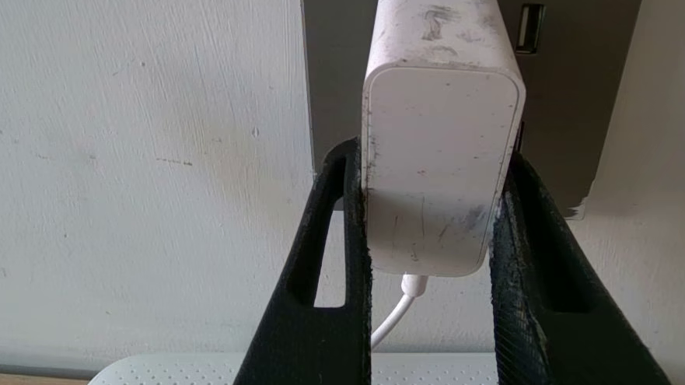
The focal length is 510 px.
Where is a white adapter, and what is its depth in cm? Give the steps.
Pixel: (443, 89)
Edge pixels: (362, 122), (517, 129)
Size in pixels = √((517 - 362)² + (129 - 122)²) = 155 px
Physical size ≈ 3.1 cm
Depth = focal length · physical size / size in pixels = 510 · 3.1 / 155 = 10.2 cm
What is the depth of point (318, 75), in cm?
15.1
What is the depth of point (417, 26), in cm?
10.6
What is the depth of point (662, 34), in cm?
14.4
